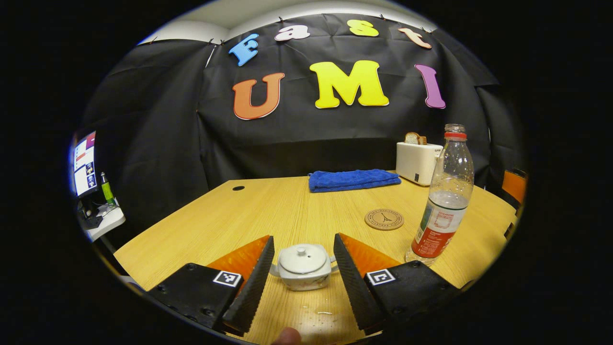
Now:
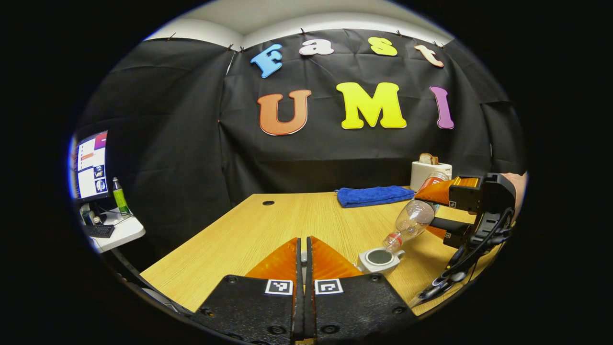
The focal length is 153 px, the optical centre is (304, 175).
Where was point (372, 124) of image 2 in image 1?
[349, 102]
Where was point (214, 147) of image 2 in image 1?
[192, 137]
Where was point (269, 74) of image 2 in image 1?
[245, 61]
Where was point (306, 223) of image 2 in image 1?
[265, 209]
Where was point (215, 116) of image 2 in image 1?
[194, 107]
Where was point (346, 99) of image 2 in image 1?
[319, 79]
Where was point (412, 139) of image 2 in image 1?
[395, 118]
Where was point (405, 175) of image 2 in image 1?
[391, 157]
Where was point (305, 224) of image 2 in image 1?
[264, 210]
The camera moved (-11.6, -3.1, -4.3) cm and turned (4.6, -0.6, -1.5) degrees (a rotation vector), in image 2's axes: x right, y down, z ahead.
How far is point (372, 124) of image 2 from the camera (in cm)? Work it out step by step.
Same point in image 1: (349, 102)
Lens distortion: too large to triangulate
Depth: about 66.4 cm
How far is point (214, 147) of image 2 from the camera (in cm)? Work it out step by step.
Same point in image 1: (192, 137)
Lens distortion: too large to triangulate
Depth: about 76.0 cm
